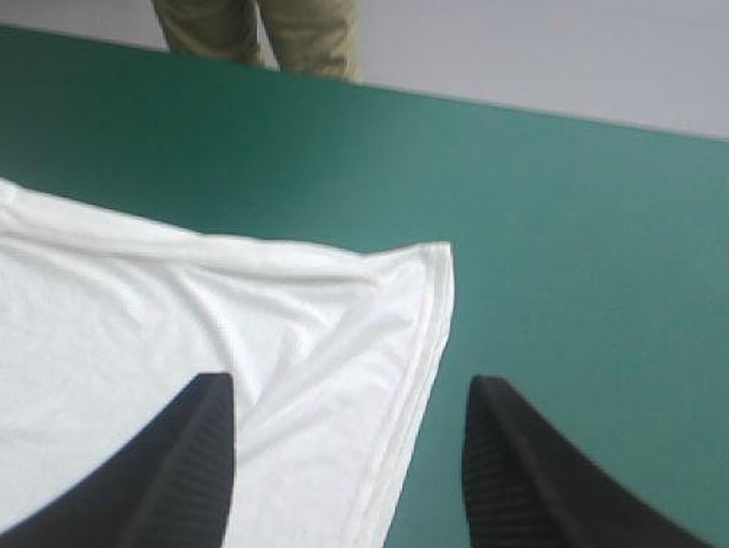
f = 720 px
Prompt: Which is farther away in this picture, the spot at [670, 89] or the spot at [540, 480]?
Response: Of the two, the spot at [670, 89] and the spot at [540, 480], the farther is the spot at [670, 89].

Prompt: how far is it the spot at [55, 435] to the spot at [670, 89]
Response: In the real scene, the spot at [55, 435] and the spot at [670, 89] are separated by 1940 millimeters, point to point.

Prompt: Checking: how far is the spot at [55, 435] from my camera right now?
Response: The camera sees the spot at [55, 435] at a depth of 491 millimeters.

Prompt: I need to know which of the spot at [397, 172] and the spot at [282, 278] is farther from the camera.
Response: Comparing how far the spot at [397, 172] and the spot at [282, 278] are from the camera, the farther is the spot at [397, 172].

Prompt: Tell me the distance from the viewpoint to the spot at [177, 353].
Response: The depth of the spot at [177, 353] is 534 millimeters.

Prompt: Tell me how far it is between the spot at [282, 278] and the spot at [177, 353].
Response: The direct distance between the spot at [282, 278] and the spot at [177, 353] works out to 104 millimeters.

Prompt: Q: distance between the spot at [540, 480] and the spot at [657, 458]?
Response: The actual distance between the spot at [540, 480] and the spot at [657, 458] is close to 466 millimeters.

